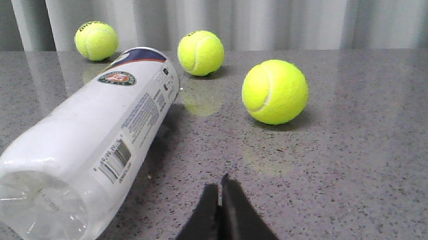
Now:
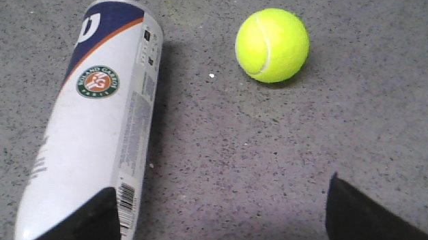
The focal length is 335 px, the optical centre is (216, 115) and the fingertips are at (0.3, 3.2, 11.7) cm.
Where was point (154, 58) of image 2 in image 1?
[169, 88]
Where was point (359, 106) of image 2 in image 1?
[363, 143]
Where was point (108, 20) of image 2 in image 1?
[136, 54]
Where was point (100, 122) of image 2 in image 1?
[113, 96]
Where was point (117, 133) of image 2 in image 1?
[126, 107]
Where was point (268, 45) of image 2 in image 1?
[270, 77]
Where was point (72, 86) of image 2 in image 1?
[94, 79]
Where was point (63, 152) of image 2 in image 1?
[74, 106]
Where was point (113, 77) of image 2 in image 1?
[131, 78]
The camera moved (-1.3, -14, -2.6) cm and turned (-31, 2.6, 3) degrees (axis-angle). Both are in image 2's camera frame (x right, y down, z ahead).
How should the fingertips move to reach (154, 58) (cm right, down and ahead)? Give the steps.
Match in image 1: (169, 88)
Lens distortion: small
Corrected for the turn = (169, 88) rotated by (31, -2.6, -3) degrees = (133, -122)
Shift in y = -122 - 58 = -180 px
Pixels from centre = -122 - 115 = -237 px
Depth = (focal length * move down - pixels from centre * move ahead) / shift = (335 * (-14) - (-237) * (-2.6)) / (-180) = (-4690 - 616.2) / (-180) = -5306.2 / (-180) = 29.5 cm
Right of the camera = (x - centre x) * depth / focal length = (154 - 216) * 29.5 / 335 = -5.5 cm
Down from the camera = (y - centre y) * depth / focal length = (58 - 115) * 29.5 / 335 = -5.0 cm
From the fingertips = (right, down, depth) - fingertips = (-5.5, -5.0, 29.5) - (0.3, 3.2, 11.7) = (-5.8, -8.2, 17.8) cm
Would closing now pinch that exact spot? no
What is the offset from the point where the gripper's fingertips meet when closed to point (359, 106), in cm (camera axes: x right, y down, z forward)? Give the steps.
Match in image 1: (363, 143)
Lens distortion: small
Corrected for the turn = (363, 143) rotated by (31, -2.6, -3) degrees = (357, -57)
Shift in y = -57 - 106 = -163 px
Pixels from centre = -57 - 115 = -172 px
Depth = (focal length * move down - pixels from centre * move ahead) / shift = (335 * (-14) - (-172) * (-2.6)) / (-163) = (-4690 - 447.2) / (-163) = -5137.2 / (-163) = 31.5 cm
Right of the camera ≈ 13.3 cm
Down from the camera ≈ -0.8 cm
From the fingertips = (right, down, depth) - fingertips = (13.3, -0.8, 31.5) - (0.3, 3.2, 11.7) = (13.0, -4.0, 19.8) cm
Would closing now pinch that exact spot? no
